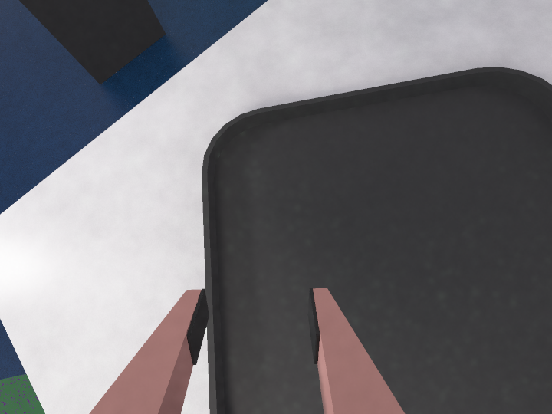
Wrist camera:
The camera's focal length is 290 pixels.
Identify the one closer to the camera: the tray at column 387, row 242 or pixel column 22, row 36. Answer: the tray at column 387, row 242
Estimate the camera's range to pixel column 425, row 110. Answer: 24.5 cm
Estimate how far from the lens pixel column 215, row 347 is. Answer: 19.2 cm
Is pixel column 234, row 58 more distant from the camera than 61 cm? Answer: no
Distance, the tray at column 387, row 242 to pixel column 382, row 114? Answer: 11.1 cm
